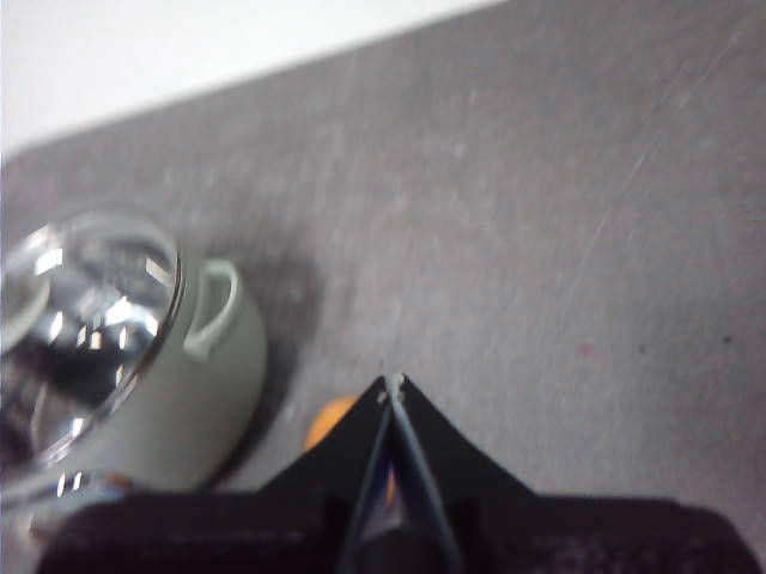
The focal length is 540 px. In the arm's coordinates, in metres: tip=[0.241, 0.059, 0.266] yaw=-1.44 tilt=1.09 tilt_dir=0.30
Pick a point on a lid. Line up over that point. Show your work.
Lid: at (91, 281)
Going straight down, the gripper lands: below the image
Error right in the image ≈ -0.314 m
Error up in the image ≈ 0.228 m
Image right, in the arm's axes = (cos(yaw), sin(yaw)) = (cos(-1.44), sin(-1.44)) = (0.130, -0.991)
Image up, in the arm's axes = (-sin(yaw), cos(yaw)) = (0.991, 0.130)
Move = error right × image right + error up × image up = -0.314 × (0.130, -0.991) + 0.228 × (0.991, 0.130) = (0.185, 0.341) m
Target = tip + move = (0.241, 0.059) + (0.185, 0.341) = (0.426, 0.400) m
Distance to move = √(0.185² + 0.341²) = 0.388 m
Lined up before the move (within 0.02 m)? 0.388 ≥ 0.02, so no
